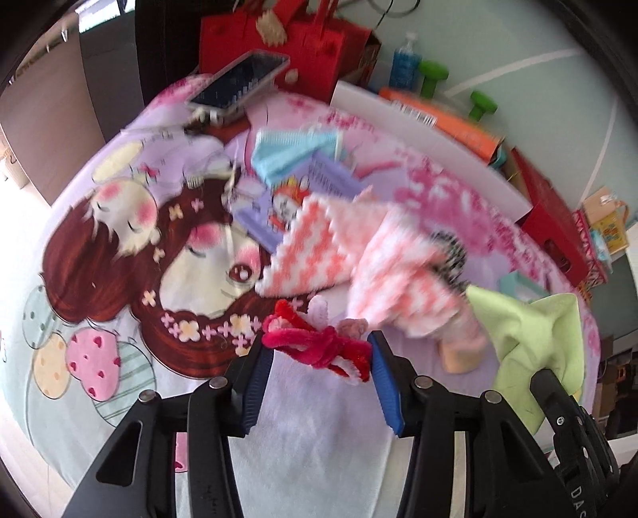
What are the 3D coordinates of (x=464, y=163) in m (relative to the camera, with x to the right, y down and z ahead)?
(0.243, -0.183, 0.325)

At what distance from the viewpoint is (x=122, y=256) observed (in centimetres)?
16.3

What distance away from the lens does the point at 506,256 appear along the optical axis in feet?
0.93

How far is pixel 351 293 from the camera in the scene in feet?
0.54

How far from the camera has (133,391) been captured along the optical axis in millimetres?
130

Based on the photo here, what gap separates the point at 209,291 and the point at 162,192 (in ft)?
0.36

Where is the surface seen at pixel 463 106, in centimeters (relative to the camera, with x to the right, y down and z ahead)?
(39.0, -44.7, 45.3)

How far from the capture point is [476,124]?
1.082 ft

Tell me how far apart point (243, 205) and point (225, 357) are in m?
0.13

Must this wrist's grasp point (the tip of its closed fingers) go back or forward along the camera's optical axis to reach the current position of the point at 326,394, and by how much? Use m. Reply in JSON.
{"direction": "forward", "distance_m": 0.035}

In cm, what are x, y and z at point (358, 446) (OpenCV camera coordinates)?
(3.1, 13.2, 15.3)

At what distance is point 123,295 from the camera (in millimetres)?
154

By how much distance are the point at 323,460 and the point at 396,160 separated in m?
0.34

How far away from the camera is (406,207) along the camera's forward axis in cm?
25.9

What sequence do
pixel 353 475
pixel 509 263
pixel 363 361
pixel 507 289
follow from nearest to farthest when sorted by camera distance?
pixel 363 361 < pixel 353 475 < pixel 507 289 < pixel 509 263

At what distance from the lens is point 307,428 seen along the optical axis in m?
0.15

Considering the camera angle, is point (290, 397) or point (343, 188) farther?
point (343, 188)

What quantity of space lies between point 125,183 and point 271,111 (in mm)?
213

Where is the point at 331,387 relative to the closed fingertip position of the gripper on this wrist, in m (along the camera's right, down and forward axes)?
(0.010, 0.049, 0.037)

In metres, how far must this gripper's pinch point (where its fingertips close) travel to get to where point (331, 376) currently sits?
0.06

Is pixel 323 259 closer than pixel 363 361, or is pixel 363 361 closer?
pixel 363 361

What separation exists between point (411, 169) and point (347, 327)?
0.26m

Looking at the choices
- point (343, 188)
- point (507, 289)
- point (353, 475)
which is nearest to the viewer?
point (353, 475)

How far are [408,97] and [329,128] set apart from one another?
0.672 feet

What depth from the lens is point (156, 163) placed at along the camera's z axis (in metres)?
0.19

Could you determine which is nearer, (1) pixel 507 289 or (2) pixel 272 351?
(2) pixel 272 351

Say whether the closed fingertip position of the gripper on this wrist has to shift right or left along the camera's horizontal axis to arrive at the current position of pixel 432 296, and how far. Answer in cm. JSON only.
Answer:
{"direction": "right", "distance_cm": 7.8}
